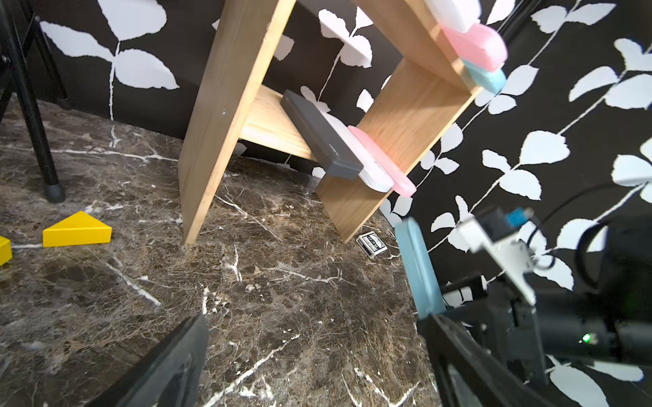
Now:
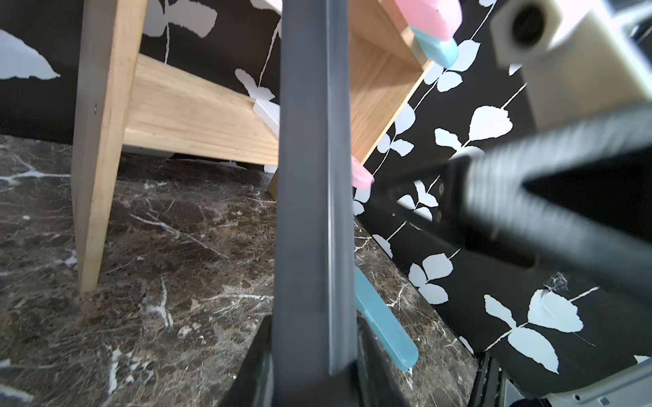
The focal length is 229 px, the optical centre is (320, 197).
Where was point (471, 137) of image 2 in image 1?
[521, 161]
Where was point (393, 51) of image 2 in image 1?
[444, 76]
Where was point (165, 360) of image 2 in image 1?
[237, 304]
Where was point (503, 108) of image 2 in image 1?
[560, 134]
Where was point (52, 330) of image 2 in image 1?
[169, 264]
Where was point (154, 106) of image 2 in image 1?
[256, 113]
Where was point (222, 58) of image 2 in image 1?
[291, 77]
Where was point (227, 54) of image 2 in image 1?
[296, 74]
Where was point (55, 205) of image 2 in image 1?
[169, 180]
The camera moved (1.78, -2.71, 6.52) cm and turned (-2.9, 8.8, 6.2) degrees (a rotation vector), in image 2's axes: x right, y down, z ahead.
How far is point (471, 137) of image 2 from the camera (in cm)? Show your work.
Match in image 1: (521, 161)
Lens distortion: small
With the camera's turn undone = (521, 161) rotated by (2.9, -8.8, -6.2) degrees = (463, 136)
Parallax in x = 463 - 471 = -8 px, too small to triangulate
Depth ≈ 69.3 cm
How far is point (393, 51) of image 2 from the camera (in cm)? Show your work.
Match in image 1: (444, 76)
Lens distortion: small, but non-square pixels can throw off triangulation
Depth ≈ 39.7 cm
